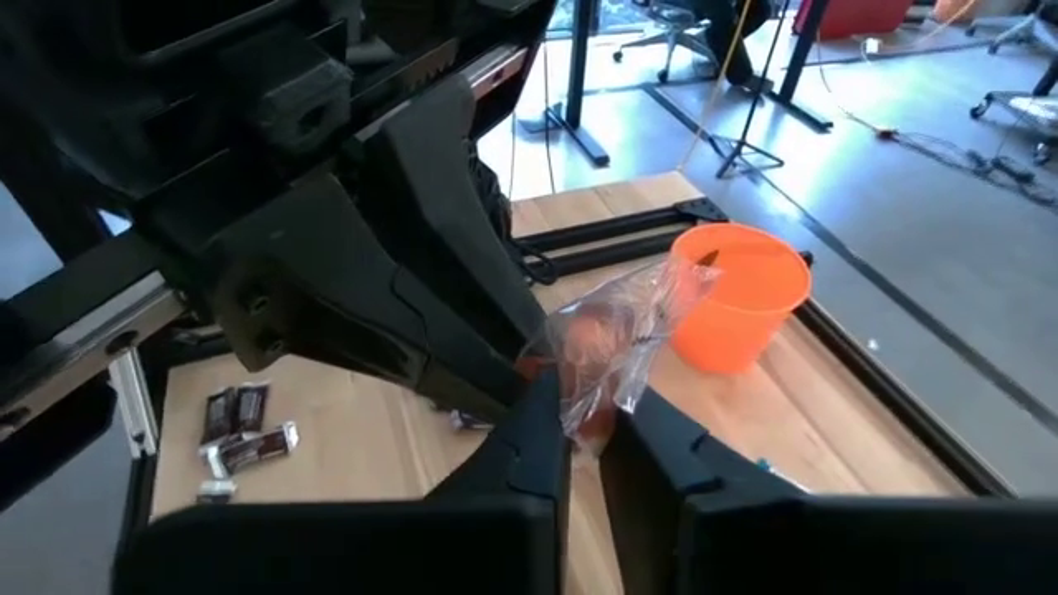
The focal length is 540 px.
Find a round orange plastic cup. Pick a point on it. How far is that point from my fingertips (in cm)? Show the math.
Where the fingertips would meet: pixel (592, 388), depth ~ 10.9 cm
Round orange plastic cup: pixel (762, 288), depth ~ 62.2 cm
Forward = object depth - fingertip depth = 62.2 - 10.9 = 51.3 cm
Right of the fingertips ~ 24.7 cm
Down from the fingertips ~ -2.8 cm
Distance = sqrt(forward**2 + right**2 + down**2) = sqrt(51.3**2 + 24.7**2 + (-2.8)**2) = 57.0 cm
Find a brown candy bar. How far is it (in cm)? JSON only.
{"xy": [270, 445], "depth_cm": 50.8}
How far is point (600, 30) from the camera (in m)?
3.548
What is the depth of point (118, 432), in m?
0.518
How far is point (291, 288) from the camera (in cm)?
10.9
